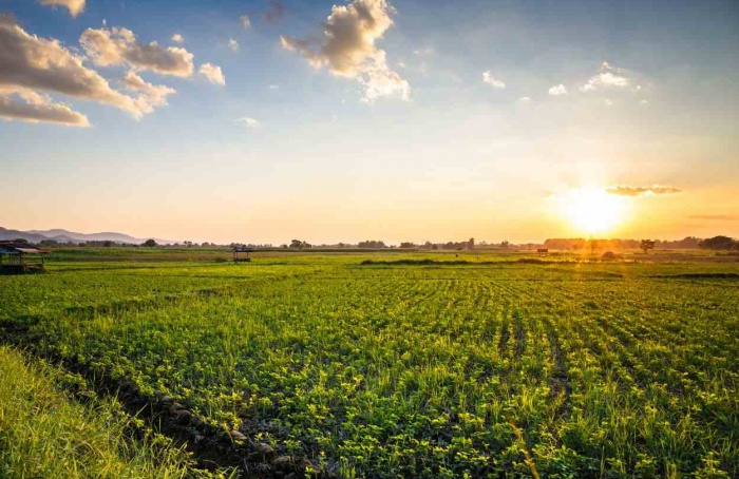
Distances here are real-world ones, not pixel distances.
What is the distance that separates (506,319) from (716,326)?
8.55m

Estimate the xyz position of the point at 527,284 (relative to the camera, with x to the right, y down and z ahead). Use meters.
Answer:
(14.17, 4.03, 33.91)

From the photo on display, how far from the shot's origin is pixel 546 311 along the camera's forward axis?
19641mm

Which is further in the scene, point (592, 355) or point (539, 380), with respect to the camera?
point (592, 355)

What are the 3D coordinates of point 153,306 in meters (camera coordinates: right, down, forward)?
(-12.26, 3.81, 21.45)

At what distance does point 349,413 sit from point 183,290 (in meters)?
23.3

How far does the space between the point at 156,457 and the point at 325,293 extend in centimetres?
1973

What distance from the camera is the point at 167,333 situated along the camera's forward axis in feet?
46.6

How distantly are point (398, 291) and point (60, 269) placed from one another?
44351mm

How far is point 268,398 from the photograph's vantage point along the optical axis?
28.0ft

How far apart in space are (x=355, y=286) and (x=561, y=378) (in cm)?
2147

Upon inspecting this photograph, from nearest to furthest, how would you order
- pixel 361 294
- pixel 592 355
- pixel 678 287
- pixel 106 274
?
pixel 592 355 → pixel 361 294 → pixel 678 287 → pixel 106 274

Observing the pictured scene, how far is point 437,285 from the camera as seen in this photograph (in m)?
31.9

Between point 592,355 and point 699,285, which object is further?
point 699,285

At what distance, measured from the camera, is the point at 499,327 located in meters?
15.5

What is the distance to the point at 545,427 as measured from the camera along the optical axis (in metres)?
7.04

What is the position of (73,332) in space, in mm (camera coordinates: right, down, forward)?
(-11370, 3587, 14500)

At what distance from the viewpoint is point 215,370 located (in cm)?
1055

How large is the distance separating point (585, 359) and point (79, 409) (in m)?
13.0

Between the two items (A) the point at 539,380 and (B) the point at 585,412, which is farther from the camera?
(A) the point at 539,380

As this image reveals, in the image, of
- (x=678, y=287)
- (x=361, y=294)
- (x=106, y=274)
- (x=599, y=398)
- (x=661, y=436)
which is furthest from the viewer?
(x=106, y=274)

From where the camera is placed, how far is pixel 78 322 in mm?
16625

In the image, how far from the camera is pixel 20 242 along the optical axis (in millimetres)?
52094
